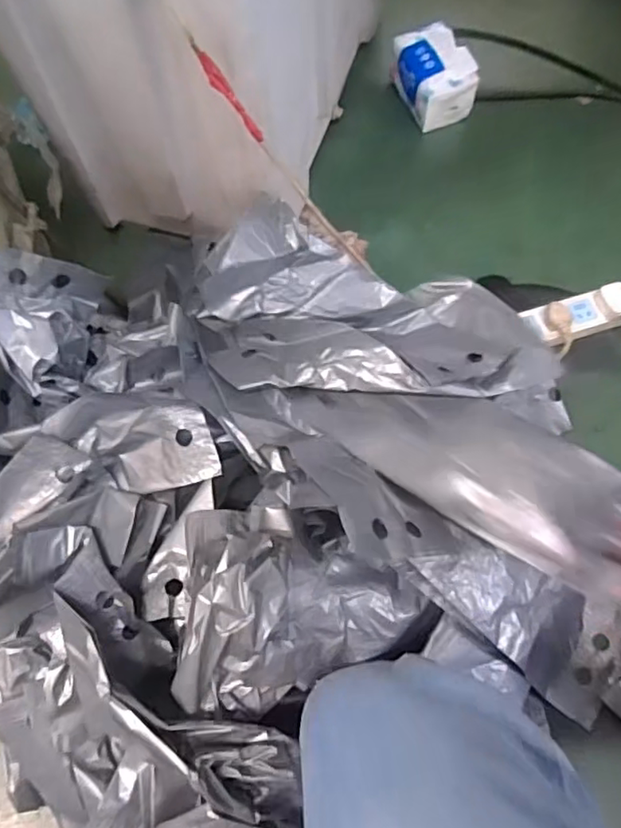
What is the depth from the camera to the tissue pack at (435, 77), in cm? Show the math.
Edge pixels: (418, 29), (453, 124)
Actual size across the line of sight ≈ 16.7 cm
Size in pixels = √((453 − 418)² + (124 − 29)²) = 101 px
Focal length ≈ 600 px
Depth = focal length × actual size ÷ size in pixels = 600 × 16.7 ÷ 101 = 99.2 cm
